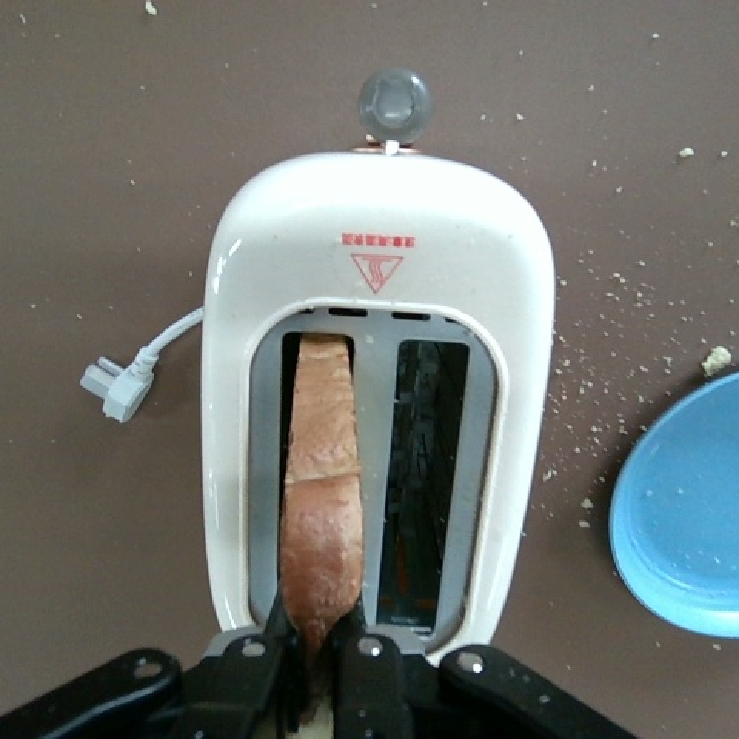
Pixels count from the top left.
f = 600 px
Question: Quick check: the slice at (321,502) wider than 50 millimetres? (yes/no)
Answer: No.

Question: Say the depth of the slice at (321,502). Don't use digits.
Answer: One hundred sixty-four millimetres.

